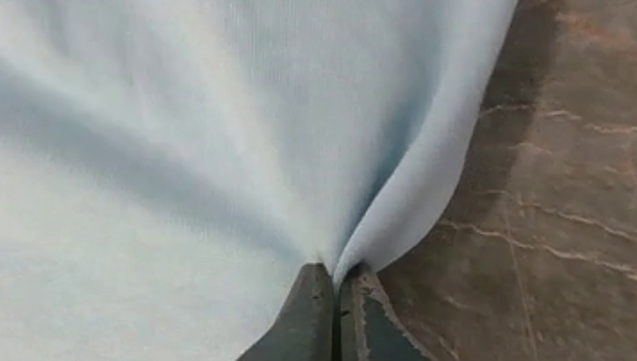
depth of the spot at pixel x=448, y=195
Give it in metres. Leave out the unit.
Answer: 0.164
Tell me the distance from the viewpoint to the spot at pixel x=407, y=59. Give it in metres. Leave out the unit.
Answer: 0.167
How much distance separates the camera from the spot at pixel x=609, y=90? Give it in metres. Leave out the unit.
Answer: 0.158
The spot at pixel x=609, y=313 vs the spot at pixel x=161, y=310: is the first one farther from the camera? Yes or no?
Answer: no
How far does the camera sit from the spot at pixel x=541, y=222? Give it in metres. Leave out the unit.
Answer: 0.161
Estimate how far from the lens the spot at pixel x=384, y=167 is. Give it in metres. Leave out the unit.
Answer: 0.169
